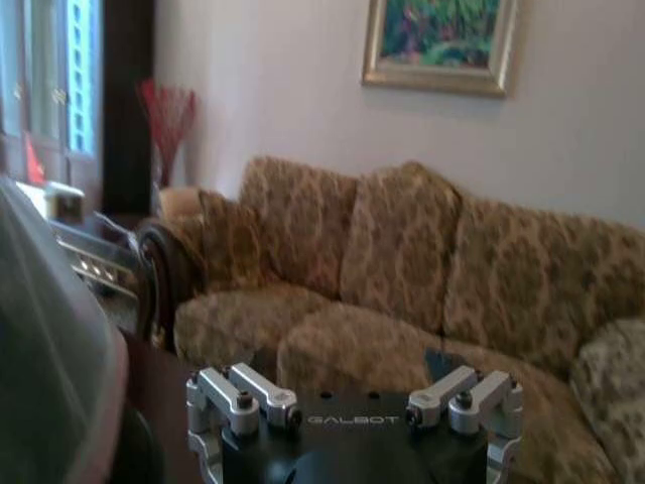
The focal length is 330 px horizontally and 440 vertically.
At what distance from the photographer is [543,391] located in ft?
3.99

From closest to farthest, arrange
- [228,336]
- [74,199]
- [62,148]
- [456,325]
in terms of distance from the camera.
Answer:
[228,336], [456,325], [74,199], [62,148]

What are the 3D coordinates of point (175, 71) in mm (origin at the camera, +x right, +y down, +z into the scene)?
(-1197, -1051, 2606)

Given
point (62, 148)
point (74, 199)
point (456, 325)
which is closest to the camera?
point (456, 325)

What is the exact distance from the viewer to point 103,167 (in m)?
2.41

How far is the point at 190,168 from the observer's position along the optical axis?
261.6cm

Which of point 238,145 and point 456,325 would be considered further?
point 238,145

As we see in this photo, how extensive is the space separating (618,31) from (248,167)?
1.96 meters

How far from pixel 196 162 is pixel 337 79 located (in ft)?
4.10

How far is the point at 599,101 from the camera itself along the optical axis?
1574 millimetres

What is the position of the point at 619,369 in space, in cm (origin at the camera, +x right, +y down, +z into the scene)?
(100.4, 31.6, 111.1)

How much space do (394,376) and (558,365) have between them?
0.80m

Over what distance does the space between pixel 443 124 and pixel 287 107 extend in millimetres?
1023

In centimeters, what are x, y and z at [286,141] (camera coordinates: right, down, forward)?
(-26.8, -54.2, 226.0)

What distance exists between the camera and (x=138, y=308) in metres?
1.71

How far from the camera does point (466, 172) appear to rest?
6.006 ft

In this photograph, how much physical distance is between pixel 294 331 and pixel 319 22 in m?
1.54

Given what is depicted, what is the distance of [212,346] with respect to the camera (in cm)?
136.4

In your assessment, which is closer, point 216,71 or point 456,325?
point 456,325

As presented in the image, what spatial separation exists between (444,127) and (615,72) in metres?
0.77

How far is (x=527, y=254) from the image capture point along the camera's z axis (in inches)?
57.12

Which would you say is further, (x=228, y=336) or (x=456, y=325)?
(x=456, y=325)

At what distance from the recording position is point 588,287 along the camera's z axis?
1.36 m
